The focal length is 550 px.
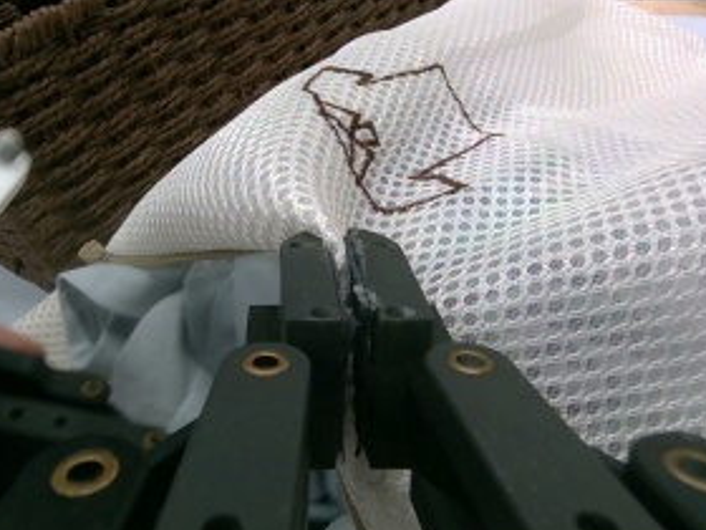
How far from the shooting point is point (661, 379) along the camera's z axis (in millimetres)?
112

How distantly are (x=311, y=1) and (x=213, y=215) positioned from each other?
210mm

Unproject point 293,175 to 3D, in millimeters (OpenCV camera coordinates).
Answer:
(-15, -22, 135)

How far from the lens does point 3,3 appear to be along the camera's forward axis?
15.57 inches

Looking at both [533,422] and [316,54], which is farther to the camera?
[316,54]

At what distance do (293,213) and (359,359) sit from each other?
1.79 inches

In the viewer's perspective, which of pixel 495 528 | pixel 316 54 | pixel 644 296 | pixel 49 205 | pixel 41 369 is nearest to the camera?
pixel 495 528

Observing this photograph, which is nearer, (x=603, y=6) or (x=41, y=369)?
(x=41, y=369)

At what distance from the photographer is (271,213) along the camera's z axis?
0.12 meters

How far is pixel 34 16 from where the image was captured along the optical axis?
0.20 meters

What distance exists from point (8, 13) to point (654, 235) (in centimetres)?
47.6

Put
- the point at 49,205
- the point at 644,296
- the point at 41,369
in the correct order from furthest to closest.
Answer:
the point at 49,205 > the point at 41,369 > the point at 644,296

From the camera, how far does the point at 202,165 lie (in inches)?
5.96

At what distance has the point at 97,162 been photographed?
9.35 inches

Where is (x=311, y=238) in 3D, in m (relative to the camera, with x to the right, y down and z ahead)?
(-0.009, -0.006, 0.113)

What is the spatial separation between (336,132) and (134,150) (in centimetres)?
13.0

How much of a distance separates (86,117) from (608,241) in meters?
0.21

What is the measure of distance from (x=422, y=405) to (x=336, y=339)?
0.01 meters

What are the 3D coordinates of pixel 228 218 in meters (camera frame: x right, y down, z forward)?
(-0.032, -0.012, 0.138)

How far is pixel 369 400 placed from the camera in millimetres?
83

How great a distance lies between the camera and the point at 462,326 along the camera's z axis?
0.11m

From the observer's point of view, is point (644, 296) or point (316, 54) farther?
point (316, 54)

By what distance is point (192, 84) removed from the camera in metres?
0.26
